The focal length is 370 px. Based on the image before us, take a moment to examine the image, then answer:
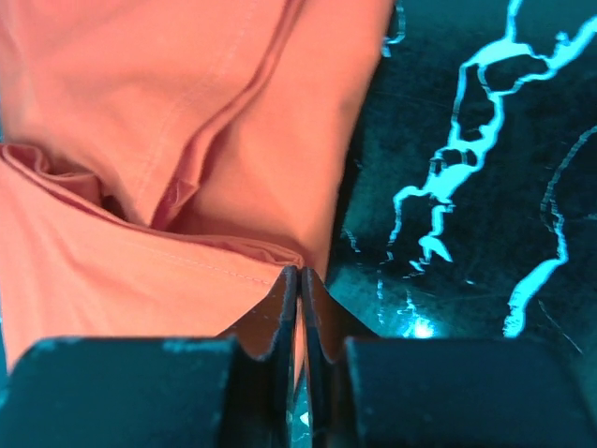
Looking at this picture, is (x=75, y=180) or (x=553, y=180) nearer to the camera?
(x=553, y=180)

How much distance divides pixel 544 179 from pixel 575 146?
0.53 inches

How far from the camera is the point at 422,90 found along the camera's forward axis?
5.32 inches

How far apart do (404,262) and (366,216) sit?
0.97 inches

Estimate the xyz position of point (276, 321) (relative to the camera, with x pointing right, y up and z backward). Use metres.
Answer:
(-0.005, -0.024, -0.089)

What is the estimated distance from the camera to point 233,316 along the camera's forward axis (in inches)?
6.83

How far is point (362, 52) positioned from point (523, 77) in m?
0.056

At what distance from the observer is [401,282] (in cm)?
15.4

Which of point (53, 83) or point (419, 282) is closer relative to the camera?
point (419, 282)

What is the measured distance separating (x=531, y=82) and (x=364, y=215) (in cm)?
7.5

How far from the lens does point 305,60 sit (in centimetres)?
14.6

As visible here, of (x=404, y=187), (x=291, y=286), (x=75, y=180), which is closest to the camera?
(x=291, y=286)

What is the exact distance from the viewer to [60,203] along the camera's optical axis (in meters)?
0.186

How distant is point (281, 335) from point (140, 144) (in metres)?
0.125

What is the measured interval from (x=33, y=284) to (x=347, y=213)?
206 mm

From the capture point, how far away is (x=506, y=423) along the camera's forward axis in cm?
2.9

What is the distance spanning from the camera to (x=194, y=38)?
15.6 cm

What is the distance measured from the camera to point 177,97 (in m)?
0.159

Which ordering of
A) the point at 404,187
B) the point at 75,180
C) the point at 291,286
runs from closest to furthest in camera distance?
the point at 291,286
the point at 404,187
the point at 75,180

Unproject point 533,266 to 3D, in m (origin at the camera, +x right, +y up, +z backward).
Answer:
(0.086, -0.016, -0.132)

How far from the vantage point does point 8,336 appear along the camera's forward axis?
0.261m

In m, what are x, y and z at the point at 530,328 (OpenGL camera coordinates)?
(0.088, -0.040, -0.136)

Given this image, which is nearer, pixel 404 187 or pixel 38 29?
pixel 404 187
